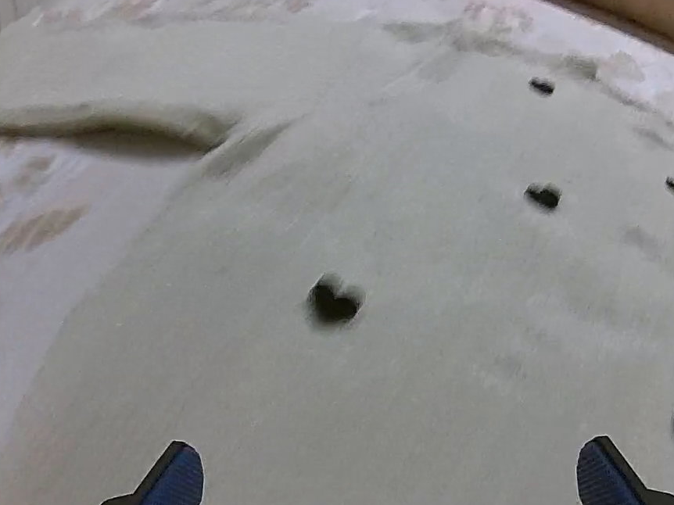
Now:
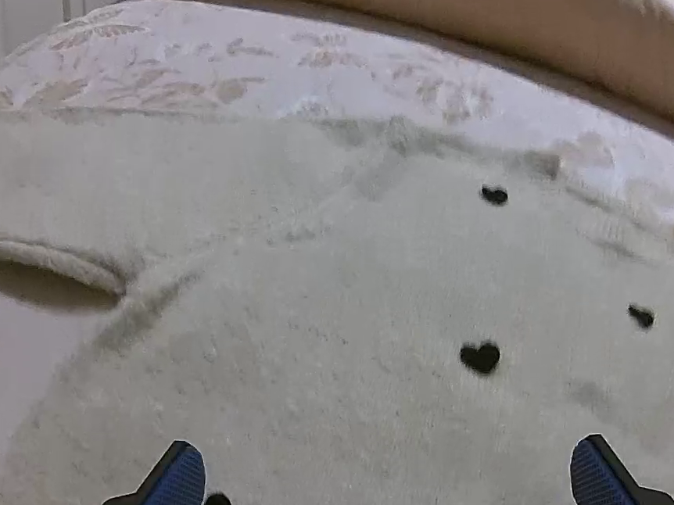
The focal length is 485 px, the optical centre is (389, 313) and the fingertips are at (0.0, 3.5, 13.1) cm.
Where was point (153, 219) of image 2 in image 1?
[240, 93]
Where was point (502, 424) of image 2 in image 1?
[563, 249]
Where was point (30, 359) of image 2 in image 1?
[130, 195]
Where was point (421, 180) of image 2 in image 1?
[478, 70]
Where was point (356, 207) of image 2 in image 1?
[425, 85]
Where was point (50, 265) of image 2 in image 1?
[148, 126]
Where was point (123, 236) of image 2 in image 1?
[214, 104]
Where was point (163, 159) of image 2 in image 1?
[245, 51]
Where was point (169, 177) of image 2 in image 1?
[251, 63]
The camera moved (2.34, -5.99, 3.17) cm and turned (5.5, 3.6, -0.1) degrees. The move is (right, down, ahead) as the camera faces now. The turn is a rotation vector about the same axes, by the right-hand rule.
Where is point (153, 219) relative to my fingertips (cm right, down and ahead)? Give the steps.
In image 1: (240, 93)
Lens distortion: too large to triangulate
Estimated depth ≈ 24.9 cm
Right of the camera ≈ -13.5 cm
Down from the camera ≈ -5.4 cm
From the fingertips = (right, down, depth) − fingertips = (-13.5, -5.4, 24.9) − (0.0, 3.5, 13.1) = (-13.5, -8.9, 11.8) cm
Would closing now pinch that exact spot? no
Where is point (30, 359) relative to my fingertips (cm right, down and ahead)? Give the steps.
In image 1: (130, 195)
Lens distortion: too large to triangulate
Estimated depth ≈ 18.0 cm
Right of the camera ≈ -16.8 cm
Down from the camera ≈ 2.2 cm
From the fingertips = (right, down, depth) − fingertips = (-16.8, 2.2, 18.0) − (0.0, 3.5, 13.1) = (-16.8, -1.3, 4.9) cm
Would closing now pinch that exact spot? no
